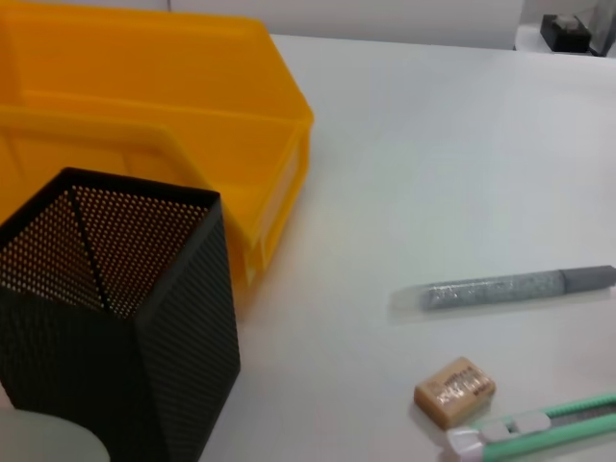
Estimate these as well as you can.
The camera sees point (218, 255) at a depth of 0.24 m.
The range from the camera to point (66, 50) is 0.39 m.
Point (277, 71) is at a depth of 0.37 m.
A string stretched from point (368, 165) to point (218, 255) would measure 0.24 m.
